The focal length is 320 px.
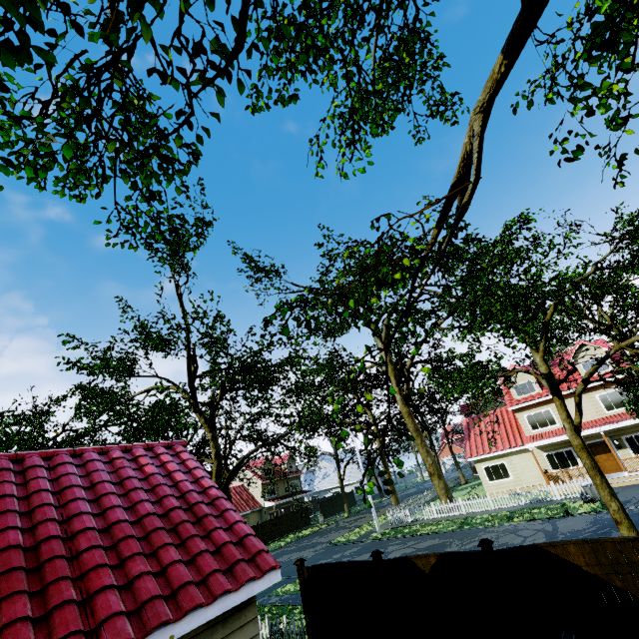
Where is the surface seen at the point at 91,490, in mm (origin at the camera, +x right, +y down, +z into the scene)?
(-4792, 3597, 6711)

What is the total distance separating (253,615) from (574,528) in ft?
56.2

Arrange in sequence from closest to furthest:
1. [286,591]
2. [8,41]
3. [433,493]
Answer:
[8,41], [286,591], [433,493]

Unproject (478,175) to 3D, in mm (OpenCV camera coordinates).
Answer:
(1598, -1447, 3205)

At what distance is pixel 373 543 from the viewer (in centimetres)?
2311

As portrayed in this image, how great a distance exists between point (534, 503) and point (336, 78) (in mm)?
27446

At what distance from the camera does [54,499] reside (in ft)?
20.2

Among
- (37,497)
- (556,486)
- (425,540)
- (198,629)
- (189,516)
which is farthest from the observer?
(556,486)

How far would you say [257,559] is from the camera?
21.2 feet

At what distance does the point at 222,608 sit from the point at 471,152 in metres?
7.77

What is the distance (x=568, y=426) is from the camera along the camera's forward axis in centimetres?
1177

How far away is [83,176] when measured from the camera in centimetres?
834

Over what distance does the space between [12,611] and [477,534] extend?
848 inches

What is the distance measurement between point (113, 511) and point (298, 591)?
49.2 ft

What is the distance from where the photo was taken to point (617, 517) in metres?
10.6

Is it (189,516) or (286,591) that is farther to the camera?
(286,591)

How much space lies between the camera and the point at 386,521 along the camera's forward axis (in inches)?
1172

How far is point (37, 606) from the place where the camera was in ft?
14.5

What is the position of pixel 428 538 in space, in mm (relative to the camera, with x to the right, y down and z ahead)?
(7052, 14137, 20609)

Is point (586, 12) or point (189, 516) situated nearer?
point (586, 12)

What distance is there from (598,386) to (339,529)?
2644 cm

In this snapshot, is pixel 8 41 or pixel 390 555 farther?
pixel 390 555

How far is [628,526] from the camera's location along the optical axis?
1041cm
